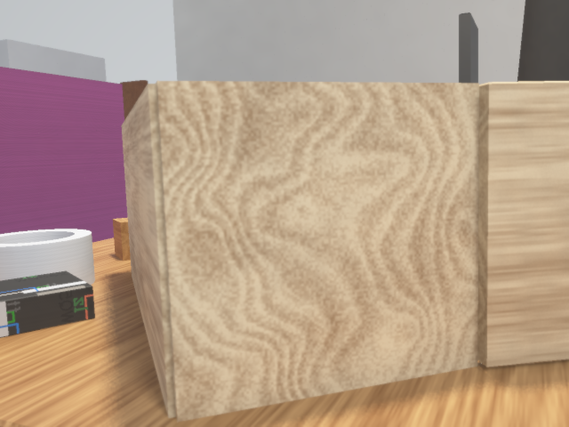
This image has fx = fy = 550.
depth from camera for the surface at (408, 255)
279 mm

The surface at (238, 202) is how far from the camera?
248 mm

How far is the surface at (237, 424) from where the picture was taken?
245 mm

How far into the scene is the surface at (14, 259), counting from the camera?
471 mm

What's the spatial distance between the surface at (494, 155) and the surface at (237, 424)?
182 mm

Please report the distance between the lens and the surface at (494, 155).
279 mm

